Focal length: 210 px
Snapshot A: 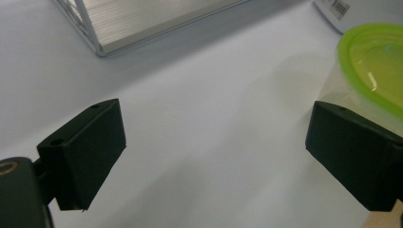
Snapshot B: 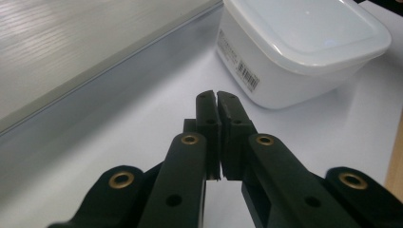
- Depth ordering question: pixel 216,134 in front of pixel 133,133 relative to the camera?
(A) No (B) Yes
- B
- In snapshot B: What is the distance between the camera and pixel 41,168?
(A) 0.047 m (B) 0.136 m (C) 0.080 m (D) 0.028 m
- B
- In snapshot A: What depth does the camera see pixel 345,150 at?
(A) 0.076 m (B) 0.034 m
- A
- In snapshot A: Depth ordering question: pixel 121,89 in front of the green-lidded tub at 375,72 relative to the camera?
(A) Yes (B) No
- B
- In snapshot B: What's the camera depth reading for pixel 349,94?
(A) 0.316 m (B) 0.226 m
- B
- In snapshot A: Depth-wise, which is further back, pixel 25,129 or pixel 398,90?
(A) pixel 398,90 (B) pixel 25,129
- B
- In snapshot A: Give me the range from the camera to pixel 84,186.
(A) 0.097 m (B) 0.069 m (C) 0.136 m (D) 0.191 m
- B
